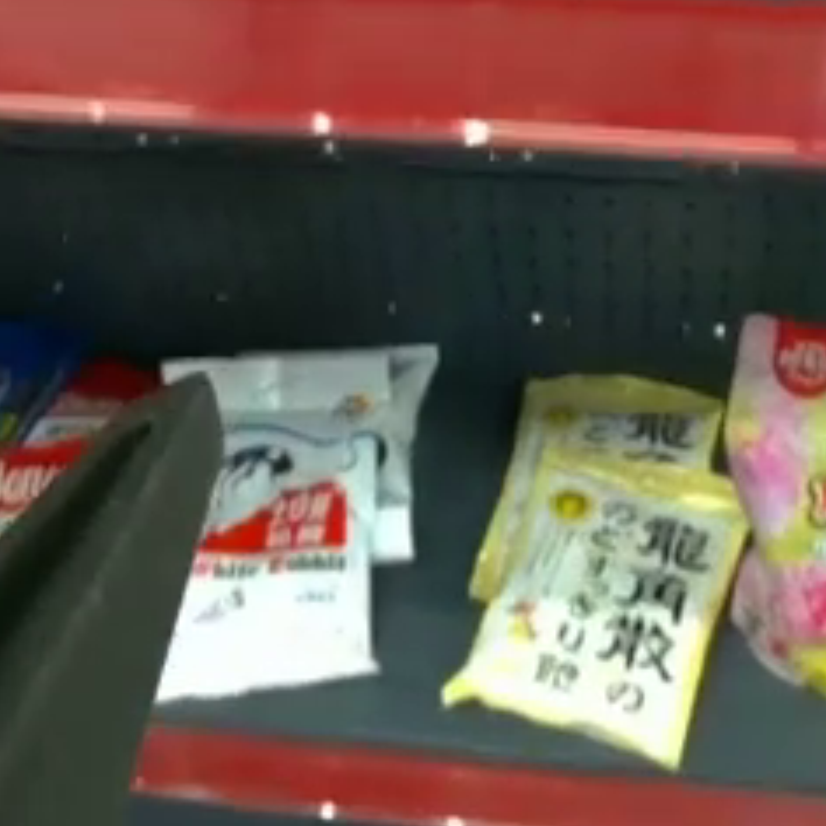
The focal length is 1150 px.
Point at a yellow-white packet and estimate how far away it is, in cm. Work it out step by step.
Position in the image: (589, 652)
Edges: (513, 569), (711, 627)
Size in the image = √((711 − 513)² + (627 − 569)²) = 206 px
True size ≈ 11.7 cm
Depth = focal length × true size ÷ size in the image = 1150 × 11.7 ÷ 206 = 65.3 cm
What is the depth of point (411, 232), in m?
0.74
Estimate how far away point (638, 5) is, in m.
0.29
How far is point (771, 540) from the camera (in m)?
0.59
